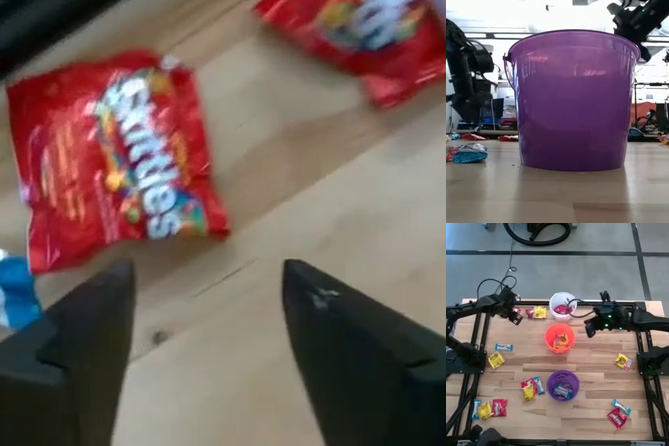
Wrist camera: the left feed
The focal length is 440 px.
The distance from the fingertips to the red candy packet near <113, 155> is 0.064 meters.
